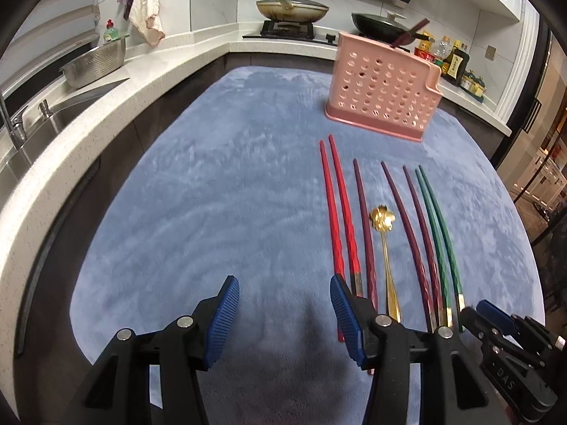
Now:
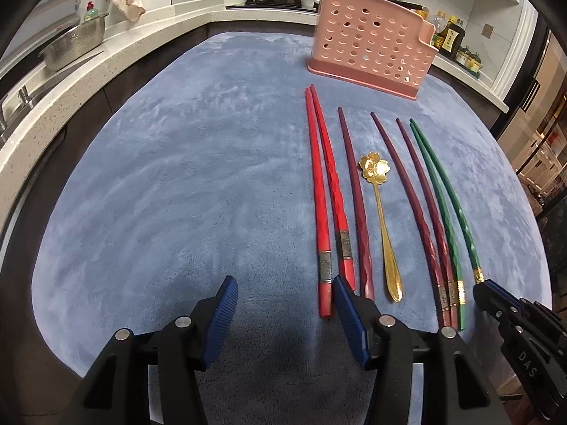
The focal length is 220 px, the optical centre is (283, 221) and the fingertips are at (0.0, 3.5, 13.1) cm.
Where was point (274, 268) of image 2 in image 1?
[305, 302]
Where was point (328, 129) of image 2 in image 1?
[345, 182]
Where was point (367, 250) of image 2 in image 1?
[374, 287]
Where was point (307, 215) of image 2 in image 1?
[329, 260]
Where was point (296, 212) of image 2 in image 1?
[321, 258]
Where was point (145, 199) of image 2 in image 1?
[193, 242]
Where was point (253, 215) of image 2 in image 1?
[287, 260]
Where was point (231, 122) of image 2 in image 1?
[263, 174]
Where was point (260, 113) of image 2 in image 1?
[287, 165]
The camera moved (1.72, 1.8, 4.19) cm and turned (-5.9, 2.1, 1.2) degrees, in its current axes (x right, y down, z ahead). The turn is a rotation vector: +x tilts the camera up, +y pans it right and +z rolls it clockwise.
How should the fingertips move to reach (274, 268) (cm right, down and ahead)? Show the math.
In image 1: (305, 302)
Lens distortion: small
Without the rotation = (305, 302) rotated by (5.9, -2.1, -1.2) degrees = (298, 277)
Parallax in x = 298 - 274 = 24 px
Pixels from centre = 298 - 283 = 15 px
Depth = (focal length * move right - pixels from centre * move ahead) / parallax = (220 * 1.72 - 15 * 4.19) / 24 = (378.4 - 62.85) / 24 = 315.55 / 24 = 13.1 cm
Right of the camera = (x - centre x) * depth / focal length = (274 - 283) * 13.1 / 220 = -0.5 cm
Down from the camera = (y - centre y) * depth / focal length = (268 - 221) * 13.1 / 220 = 2.8 cm
From the fingertips = (right, down, depth) - fingertips = (-0.5, 2.8, 13.1) - (0.0, 3.5, 13.1) = (-0.5, -0.7, 0.0) cm
Would closing now pinch that exact spot? yes
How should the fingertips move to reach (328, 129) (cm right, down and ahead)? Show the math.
In image 1: (345, 182)
Lens distortion: too large to triangulate
Depth ≈ 19.6 cm
Right of the camera ≈ 4.3 cm
Down from the camera ≈ -8.9 cm
From the fingertips = (right, down, depth) - fingertips = (4.3, -8.9, 19.6) - (0.0, 3.5, 13.1) = (4.3, -12.4, 6.5) cm
Would closing now pinch that exact spot? no
